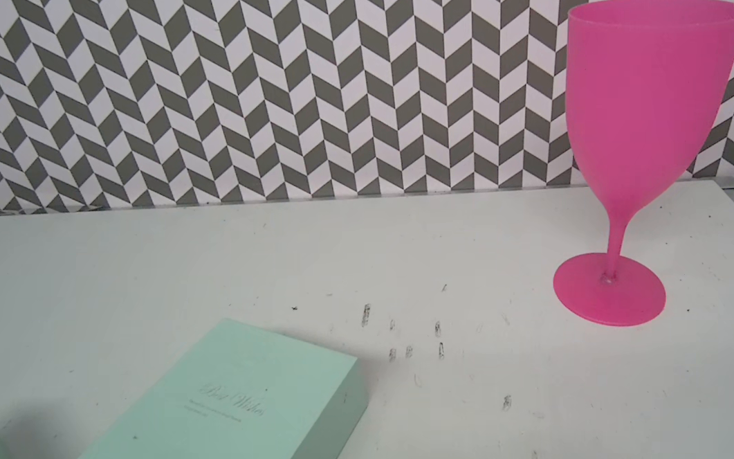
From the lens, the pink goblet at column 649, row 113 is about 225 mm away.
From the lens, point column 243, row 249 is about 437 mm away.
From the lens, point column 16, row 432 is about 298 mm away.
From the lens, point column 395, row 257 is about 399 mm away.
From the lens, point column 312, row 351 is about 269 mm away.
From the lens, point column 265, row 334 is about 284 mm away.
